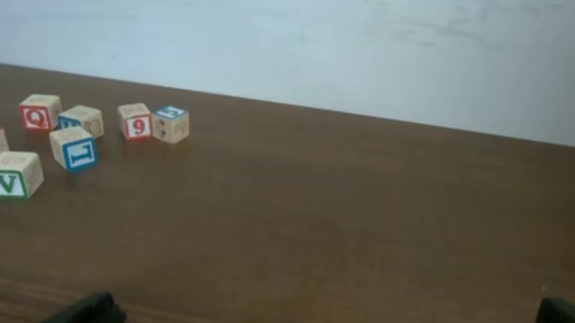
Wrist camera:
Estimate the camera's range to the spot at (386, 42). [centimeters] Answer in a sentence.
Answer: Along the camera's viewing axis, the spot at (386, 42) is 56.9 cm out.
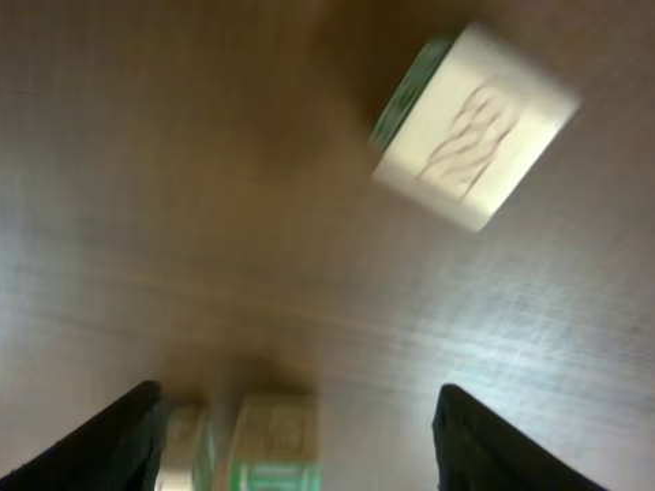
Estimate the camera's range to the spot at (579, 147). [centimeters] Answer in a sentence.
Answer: Along the camera's viewing axis, the spot at (579, 147) is 13.2 cm out.
